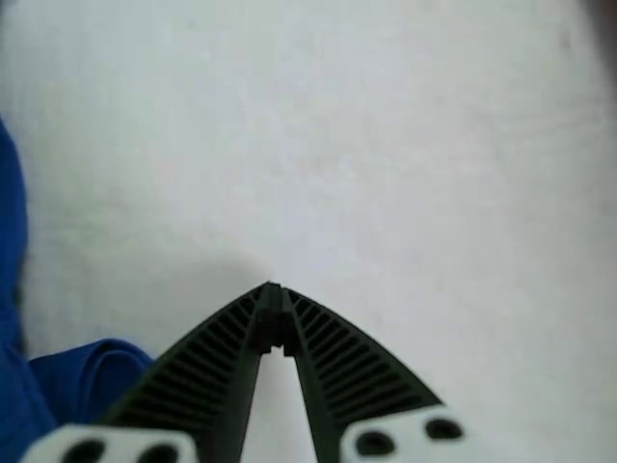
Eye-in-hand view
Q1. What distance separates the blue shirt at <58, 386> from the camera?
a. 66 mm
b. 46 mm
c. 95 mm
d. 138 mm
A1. d. 138 mm

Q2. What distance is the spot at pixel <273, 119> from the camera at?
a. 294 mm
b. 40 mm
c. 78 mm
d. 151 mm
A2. d. 151 mm

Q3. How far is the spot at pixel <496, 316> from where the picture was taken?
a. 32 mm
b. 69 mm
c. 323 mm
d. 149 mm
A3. d. 149 mm

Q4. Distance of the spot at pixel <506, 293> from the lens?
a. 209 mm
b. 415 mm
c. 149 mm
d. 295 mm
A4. c. 149 mm

